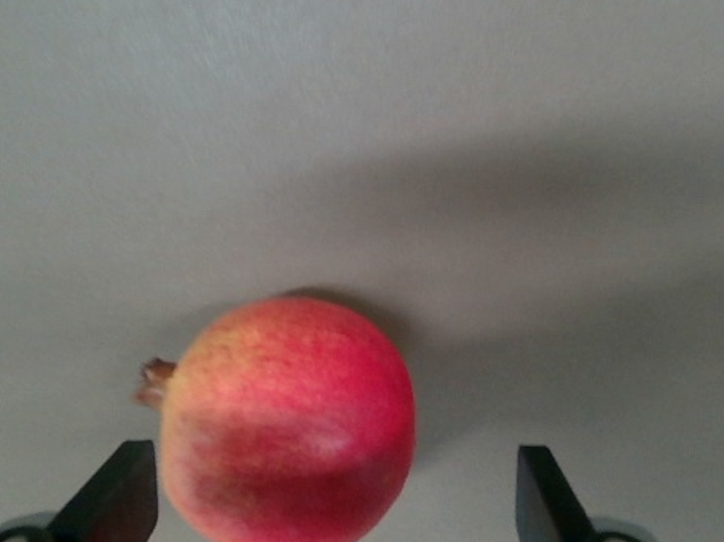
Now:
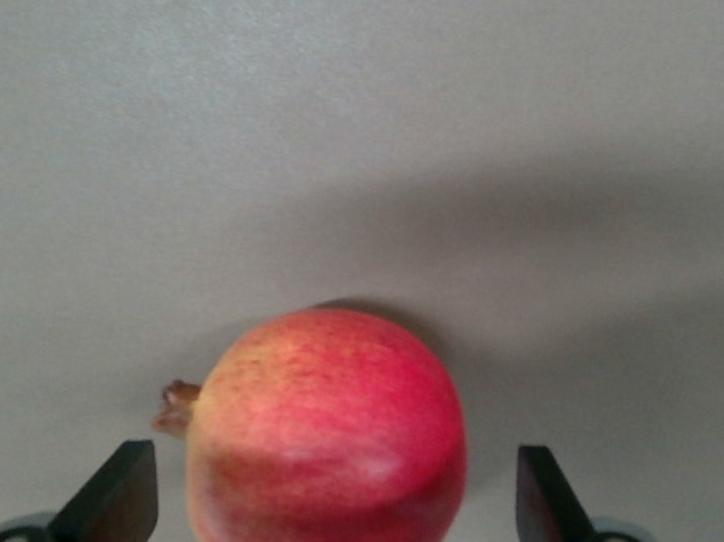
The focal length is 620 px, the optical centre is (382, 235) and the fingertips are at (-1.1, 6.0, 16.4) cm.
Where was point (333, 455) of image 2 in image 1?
[289, 432]
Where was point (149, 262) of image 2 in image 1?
[132, 246]
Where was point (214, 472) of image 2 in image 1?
[184, 444]
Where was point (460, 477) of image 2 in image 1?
[408, 452]
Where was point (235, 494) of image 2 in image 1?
[202, 464]
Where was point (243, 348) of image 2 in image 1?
[214, 333]
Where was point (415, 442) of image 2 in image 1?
[364, 421]
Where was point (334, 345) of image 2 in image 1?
[295, 333]
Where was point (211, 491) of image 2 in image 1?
[182, 460]
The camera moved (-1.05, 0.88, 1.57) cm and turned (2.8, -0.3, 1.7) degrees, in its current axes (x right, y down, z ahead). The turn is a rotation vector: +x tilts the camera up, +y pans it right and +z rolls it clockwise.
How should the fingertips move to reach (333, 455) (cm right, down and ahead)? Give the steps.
In image 1: (289, 432)
Lens distortion: small
With the camera's turn undone = (289, 432) rotated by (-2.8, 0.3, -1.7) degrees = (297, 468)
Parallax in x = 297 - 333 = -36 px
Pixels from centre = 297 - 382 = -85 px
Depth = (focal length · move right - pixels from centre · move ahead) / parallax = (620 · (-1.05) - (-85) · 1.57) / (-36) = (-651 - (-133.45)) / (-36) = -517.55 / (-36) = 14.4 cm
Right of the camera = (x - centre x) · depth / focal length = (333 - 382) · 14.4 / 620 = -1.1 cm
Down from the camera = (y - centre y) · depth / focal length = (455 - 235) · 14.4 / 620 = 5.1 cm
Offset = (right, down, depth) - fingertips = (-1.1, 5.1, 14.4) - (-1.1, 6.0, 16.4) = (0.0, -0.9, -2.0) cm
Would closing now pinch that exact spot? maybe
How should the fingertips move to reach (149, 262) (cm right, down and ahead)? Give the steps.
In image 1: (132, 246)
Lens distortion: small
With the camera's turn undone = (132, 246) rotated by (-2.8, 0.3, -1.7) degrees = (136, 284)
Parallax in y = 284 - 262 = 22 px
Pixels from centre = 284 - 235 = 49 px
Depth = (focal length · move down - pixels from centre · move ahead) / parallax = (620 · 0.88 - 49 · 1.57) / 22 = (545.6 - 76.93) / 22 = 468.67 / 22 = 21.3 cm
Right of the camera = (x - centre x) · depth / focal length = (149 - 382) · 21.3 / 620 = -8.0 cm
Down from the camera = (y - centre y) · depth / focal length = (262 - 235) · 21.3 / 620 = 0.9 cm
Offset = (right, down, depth) - fingertips = (-8.0, 0.9, 21.3) - (-1.1, 6.0, 16.4) = (-6.9, -5.1, 4.9) cm
Would closing now pinch that exact spot? no
